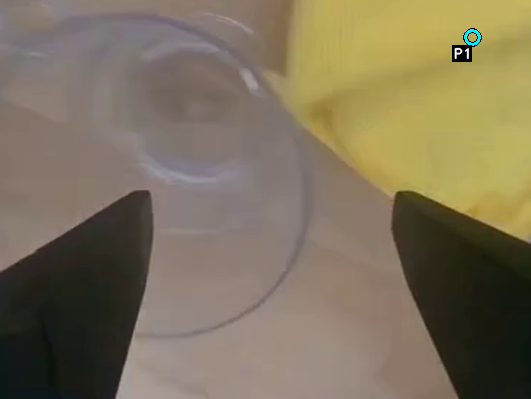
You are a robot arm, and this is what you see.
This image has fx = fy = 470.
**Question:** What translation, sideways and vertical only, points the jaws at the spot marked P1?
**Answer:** 6.5 centimeters to the right and 3.3 centimeters up

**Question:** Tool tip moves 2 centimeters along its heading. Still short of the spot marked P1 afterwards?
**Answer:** Yes

